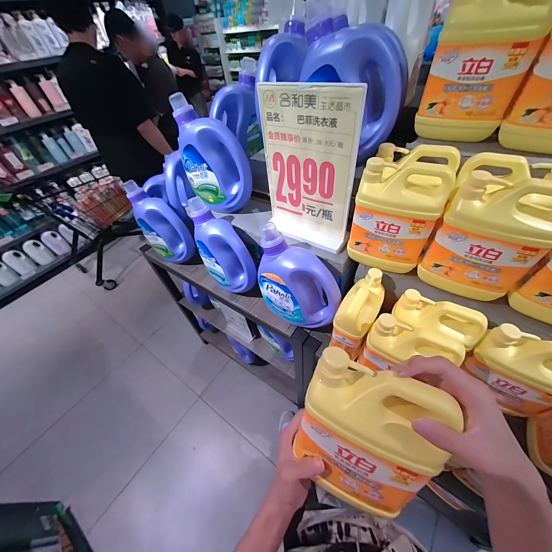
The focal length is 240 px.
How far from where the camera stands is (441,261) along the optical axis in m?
0.445

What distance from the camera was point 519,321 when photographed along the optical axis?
0.440 meters

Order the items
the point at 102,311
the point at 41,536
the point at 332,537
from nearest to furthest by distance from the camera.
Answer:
the point at 332,537 < the point at 41,536 < the point at 102,311

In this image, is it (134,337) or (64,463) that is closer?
(64,463)

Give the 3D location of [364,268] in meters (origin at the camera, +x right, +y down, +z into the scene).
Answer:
(0.209, -0.018, 0.560)

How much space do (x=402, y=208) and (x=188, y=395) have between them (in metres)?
1.543

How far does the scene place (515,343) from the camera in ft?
1.385

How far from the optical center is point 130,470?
124.9 centimetres

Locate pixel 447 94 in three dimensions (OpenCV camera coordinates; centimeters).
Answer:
(32.1, -33.8, 44.3)

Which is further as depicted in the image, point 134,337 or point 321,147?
point 134,337

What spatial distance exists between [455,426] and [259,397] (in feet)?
4.339

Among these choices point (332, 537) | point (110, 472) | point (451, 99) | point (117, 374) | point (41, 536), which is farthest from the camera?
point (117, 374)

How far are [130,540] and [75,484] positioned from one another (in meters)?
0.440

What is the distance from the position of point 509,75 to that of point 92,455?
85.26 inches

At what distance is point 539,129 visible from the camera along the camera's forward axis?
0.393 metres

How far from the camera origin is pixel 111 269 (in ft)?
7.712

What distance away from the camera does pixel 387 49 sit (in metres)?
0.441

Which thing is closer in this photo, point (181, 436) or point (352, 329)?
point (352, 329)

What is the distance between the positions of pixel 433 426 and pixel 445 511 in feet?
4.103

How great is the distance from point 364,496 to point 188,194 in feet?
2.903

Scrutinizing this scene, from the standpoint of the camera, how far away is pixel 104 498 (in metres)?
1.173

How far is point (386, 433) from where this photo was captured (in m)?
0.241

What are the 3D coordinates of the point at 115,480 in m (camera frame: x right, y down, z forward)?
(-0.831, 1.058, 1.224)
